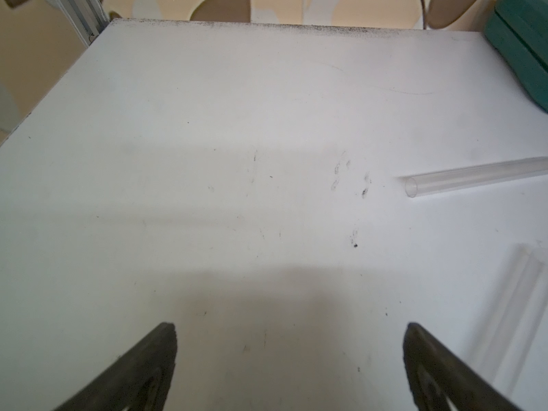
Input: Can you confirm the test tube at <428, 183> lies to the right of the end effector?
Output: Yes.
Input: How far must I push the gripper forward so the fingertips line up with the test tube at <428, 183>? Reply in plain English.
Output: In the gripper's forward direction, the gap from the tips to the test tube at <428, 183> measures 4.5 inches.
